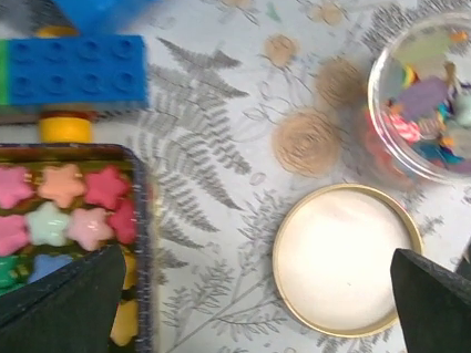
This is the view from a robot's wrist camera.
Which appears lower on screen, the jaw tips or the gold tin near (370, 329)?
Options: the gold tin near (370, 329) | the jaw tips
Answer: the gold tin near (370, 329)
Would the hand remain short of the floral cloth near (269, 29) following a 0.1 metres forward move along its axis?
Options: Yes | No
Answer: Yes
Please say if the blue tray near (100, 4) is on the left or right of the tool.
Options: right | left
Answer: left
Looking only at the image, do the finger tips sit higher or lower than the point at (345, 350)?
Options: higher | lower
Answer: higher
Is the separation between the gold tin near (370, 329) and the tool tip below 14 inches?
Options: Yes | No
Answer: Yes
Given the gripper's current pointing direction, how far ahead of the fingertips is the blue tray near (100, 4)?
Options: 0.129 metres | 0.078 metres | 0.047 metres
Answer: 0.129 metres
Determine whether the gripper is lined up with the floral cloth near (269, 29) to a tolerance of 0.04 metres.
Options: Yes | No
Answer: Yes
